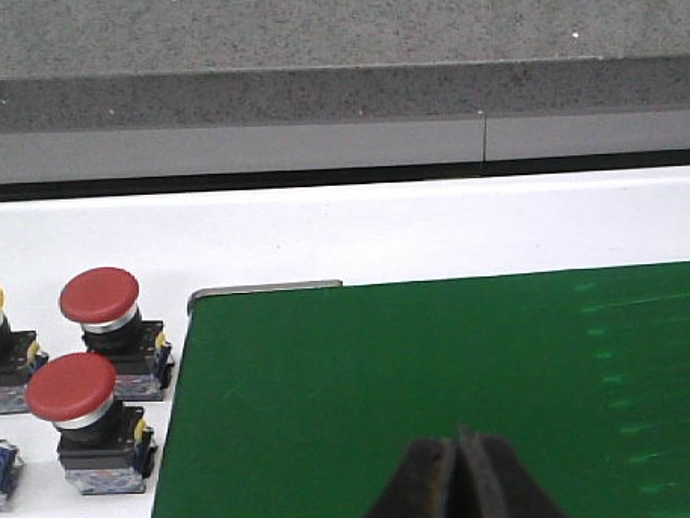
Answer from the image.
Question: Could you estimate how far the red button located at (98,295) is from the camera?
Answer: about 37.4 centimeters

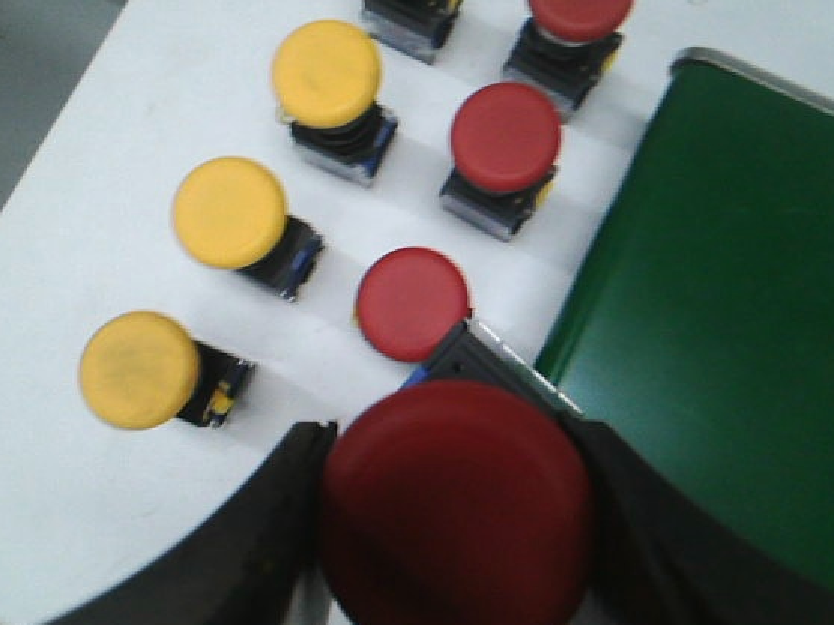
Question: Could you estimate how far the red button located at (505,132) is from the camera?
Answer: about 24.9 centimeters

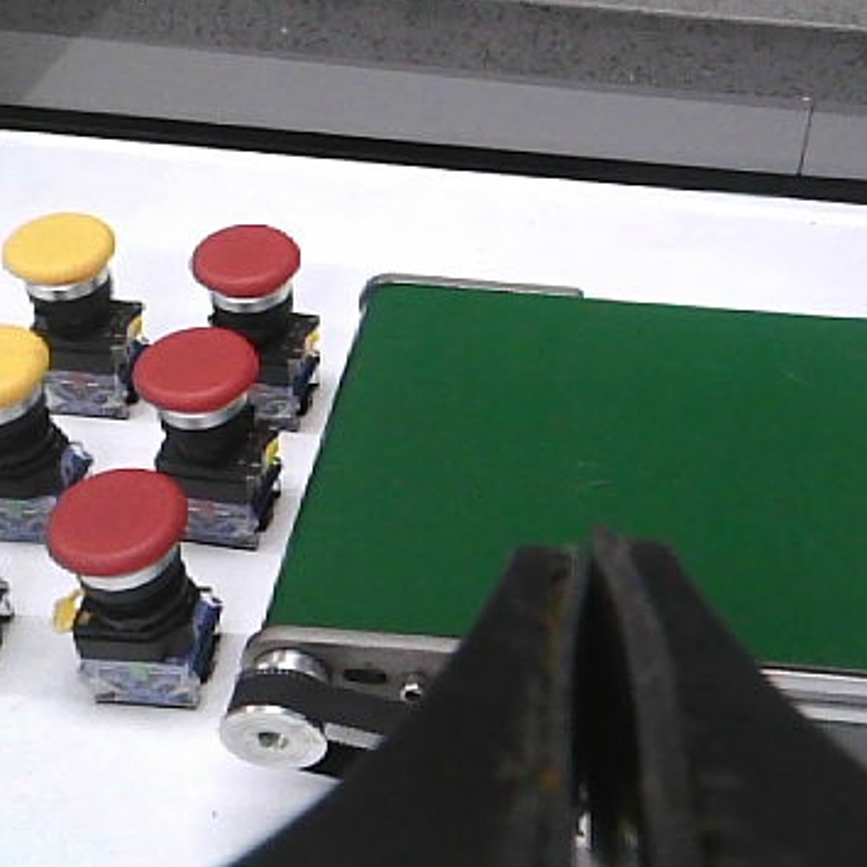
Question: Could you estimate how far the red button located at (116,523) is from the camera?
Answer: about 33.8 centimeters

